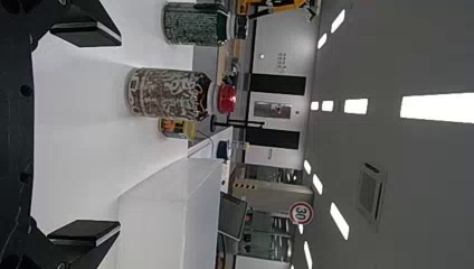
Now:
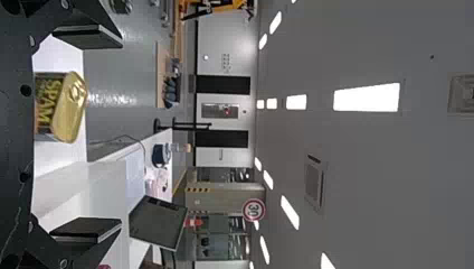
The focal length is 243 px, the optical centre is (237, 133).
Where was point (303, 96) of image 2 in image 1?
[364, 101]
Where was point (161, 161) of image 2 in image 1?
[224, 157]
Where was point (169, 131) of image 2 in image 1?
[230, 129]
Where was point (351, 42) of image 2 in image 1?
[428, 43]
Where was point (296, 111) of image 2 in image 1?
[355, 115]
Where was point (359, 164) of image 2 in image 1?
[427, 179]
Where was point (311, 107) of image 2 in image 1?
[373, 112]
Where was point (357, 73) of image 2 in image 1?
[433, 78]
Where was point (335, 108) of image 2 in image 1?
[402, 115]
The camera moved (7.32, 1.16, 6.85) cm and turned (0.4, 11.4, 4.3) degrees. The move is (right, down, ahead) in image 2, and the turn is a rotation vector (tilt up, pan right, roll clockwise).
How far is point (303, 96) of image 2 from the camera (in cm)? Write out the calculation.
Match in image 1: (364, 101)
Lens distortion: small
Without the rotation = (364, 101) rotated by (-0.4, -11.4, -4.3) degrees = (305, 98)
Parallax in x = 305 − 303 = 2 px, too small to triangulate
Depth ≈ 480.4 cm
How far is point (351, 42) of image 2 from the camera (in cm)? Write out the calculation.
Match in image 1: (428, 43)
Lens distortion: small
Without the rotation = (428, 43) rotated by (-0.4, -11.4, -4.3) degrees = (353, 45)
Parallax in y = 45 − 42 = 3 px, too small to triangulate
Depth ≈ 310.3 cm
